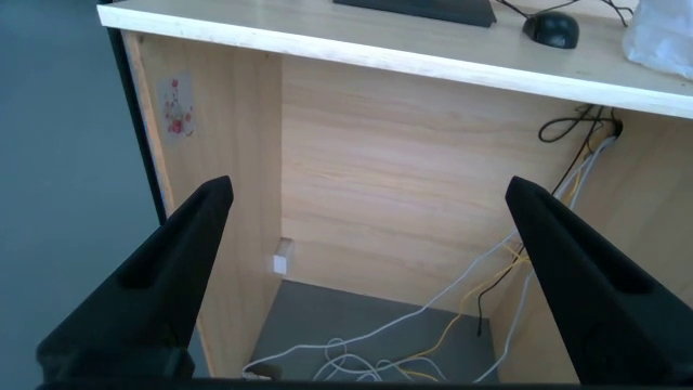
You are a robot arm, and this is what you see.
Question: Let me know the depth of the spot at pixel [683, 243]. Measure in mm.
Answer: 539 mm

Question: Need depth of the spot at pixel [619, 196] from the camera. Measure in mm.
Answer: 678 mm

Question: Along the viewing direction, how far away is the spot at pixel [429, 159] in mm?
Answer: 874 mm

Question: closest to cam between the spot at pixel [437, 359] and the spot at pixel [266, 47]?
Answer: the spot at pixel [266, 47]

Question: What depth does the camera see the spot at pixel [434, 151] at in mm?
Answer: 858 mm

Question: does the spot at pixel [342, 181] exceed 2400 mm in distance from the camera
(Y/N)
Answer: N

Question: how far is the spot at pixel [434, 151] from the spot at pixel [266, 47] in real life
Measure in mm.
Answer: 610 mm

